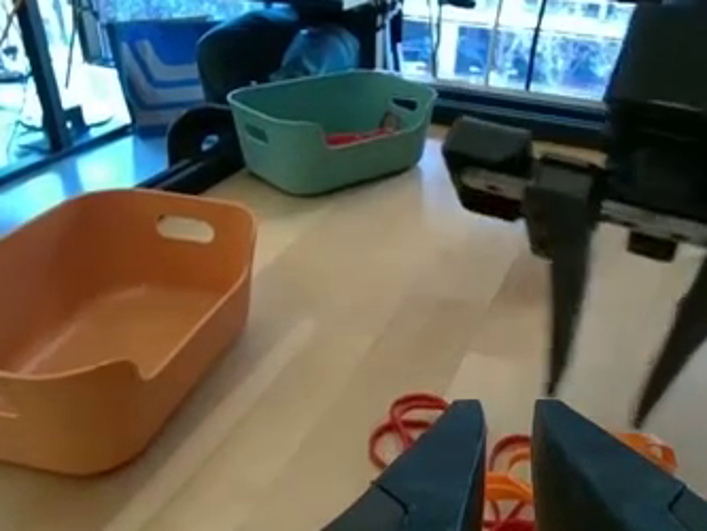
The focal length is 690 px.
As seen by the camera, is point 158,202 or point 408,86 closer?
point 158,202

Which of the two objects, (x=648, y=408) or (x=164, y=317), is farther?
(x=164, y=317)

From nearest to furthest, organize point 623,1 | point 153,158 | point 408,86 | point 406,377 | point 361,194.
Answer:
1. point 406,377
2. point 361,194
3. point 408,86
4. point 623,1
5. point 153,158

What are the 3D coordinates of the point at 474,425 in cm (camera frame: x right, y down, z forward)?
(1.7, 2.2, 9.2)

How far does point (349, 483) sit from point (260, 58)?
234.9cm

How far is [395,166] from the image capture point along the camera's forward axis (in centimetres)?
55.9

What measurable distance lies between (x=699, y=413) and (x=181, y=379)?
0.24 m

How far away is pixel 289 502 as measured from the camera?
10.44 inches

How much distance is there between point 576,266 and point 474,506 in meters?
0.20

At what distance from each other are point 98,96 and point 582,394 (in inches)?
128.90

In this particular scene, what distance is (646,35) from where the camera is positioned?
22.9cm

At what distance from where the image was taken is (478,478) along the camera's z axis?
0.08 metres

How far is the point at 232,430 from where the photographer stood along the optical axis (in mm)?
302

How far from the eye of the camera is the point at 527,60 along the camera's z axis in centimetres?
100.9

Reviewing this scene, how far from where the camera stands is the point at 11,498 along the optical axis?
272 mm

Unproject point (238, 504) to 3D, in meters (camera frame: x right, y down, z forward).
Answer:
(-0.043, 0.092, 0.265)

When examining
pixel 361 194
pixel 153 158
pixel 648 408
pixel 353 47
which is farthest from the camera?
pixel 153 158

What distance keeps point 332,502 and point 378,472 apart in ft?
0.08

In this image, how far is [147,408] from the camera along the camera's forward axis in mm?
277

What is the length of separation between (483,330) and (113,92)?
3213mm

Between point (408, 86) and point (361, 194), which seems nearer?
point (361, 194)

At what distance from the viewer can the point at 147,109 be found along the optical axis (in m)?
3.03

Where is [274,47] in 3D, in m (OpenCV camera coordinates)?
(-0.258, -0.742, 2.463)
